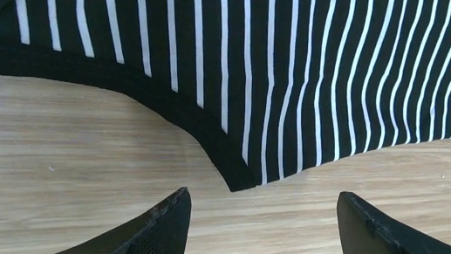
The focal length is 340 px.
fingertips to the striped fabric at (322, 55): 7.1 cm
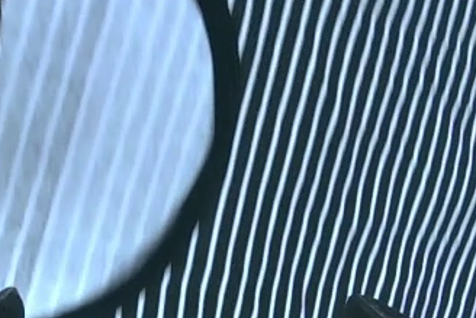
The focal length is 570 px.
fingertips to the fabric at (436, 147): 20.5 cm
